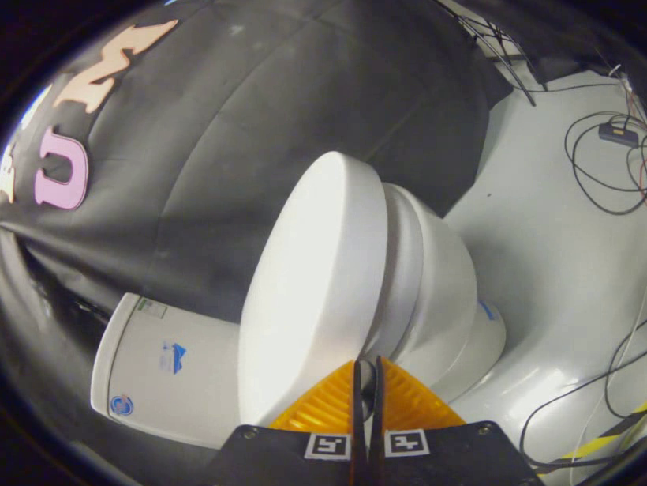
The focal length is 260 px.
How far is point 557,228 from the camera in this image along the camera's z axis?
1.075 ft

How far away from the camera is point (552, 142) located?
381mm

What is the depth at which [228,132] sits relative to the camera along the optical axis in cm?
52.5

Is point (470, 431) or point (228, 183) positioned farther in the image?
point (228, 183)

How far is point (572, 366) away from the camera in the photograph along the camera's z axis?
0.621ft

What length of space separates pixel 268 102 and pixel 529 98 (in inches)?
27.78

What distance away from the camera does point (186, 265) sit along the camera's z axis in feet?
2.392

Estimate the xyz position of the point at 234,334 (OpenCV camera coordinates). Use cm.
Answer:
(-19.2, 21.0, 48.6)

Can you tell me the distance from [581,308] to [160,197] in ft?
3.047

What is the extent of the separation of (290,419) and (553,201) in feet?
1.851

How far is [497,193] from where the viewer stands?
1.699ft

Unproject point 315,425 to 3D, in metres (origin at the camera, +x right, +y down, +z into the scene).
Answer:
(-0.007, 0.078, 0.075)

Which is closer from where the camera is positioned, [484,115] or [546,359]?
[546,359]

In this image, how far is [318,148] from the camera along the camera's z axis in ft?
1.890

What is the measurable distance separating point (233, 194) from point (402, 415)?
25.26 inches

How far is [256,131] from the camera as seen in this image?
53.4 cm

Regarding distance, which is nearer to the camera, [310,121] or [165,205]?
[310,121]

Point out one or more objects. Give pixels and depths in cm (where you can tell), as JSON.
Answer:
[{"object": "seat", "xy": [406, 272]}, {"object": "pale floor", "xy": [565, 272], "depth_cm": 28.1}, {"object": "tank", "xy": [170, 367], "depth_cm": 36.6}, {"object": "bowl", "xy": [451, 295]}, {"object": "black cloth wall", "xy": [250, 114], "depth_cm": 50.6}]
